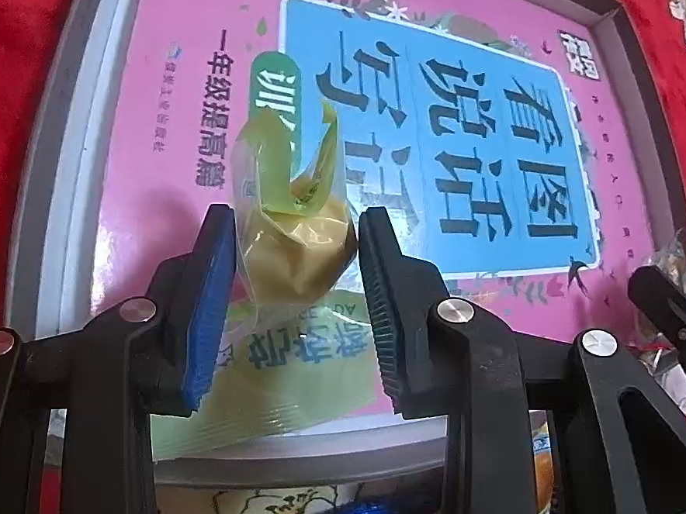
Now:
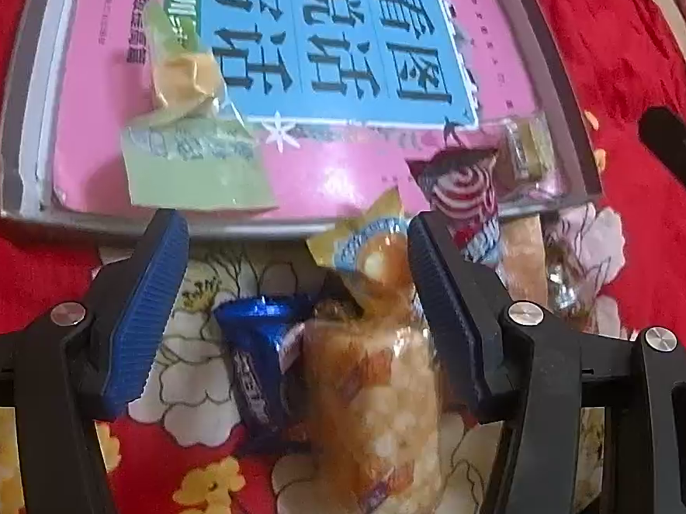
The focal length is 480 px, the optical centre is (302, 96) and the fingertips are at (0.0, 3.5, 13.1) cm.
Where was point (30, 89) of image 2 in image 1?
[51, 215]
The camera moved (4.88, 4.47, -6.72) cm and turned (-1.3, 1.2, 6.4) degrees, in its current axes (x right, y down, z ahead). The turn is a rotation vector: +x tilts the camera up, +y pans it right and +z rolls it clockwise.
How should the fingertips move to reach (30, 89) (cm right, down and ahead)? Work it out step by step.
In image 1: (51, 215)
Lens distortion: too large to triangulate
Depth ≈ 18.1 cm
Right of the camera ≈ -11.6 cm
Down from the camera ≈ -0.3 cm
Offset = (right, down, depth) - fingertips = (-11.6, -0.3, 18.1) - (0.0, 3.5, 13.1) = (-11.6, -3.8, 5.0) cm
Would closing now pinch that exact spot? no
